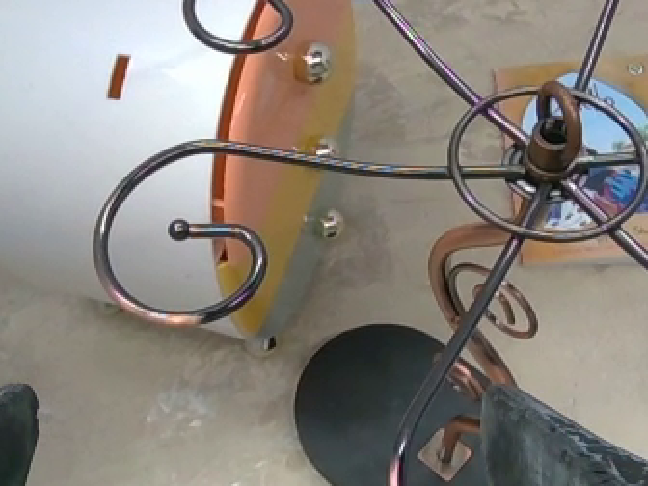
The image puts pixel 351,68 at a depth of 0.50 m.
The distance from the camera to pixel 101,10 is 0.37 m.
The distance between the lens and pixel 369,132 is 0.64 m.
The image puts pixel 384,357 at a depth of 0.51 m.
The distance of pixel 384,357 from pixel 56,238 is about 0.23 m.
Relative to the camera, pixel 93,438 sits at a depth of 0.52 m.
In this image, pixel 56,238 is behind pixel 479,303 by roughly 0.21 m.
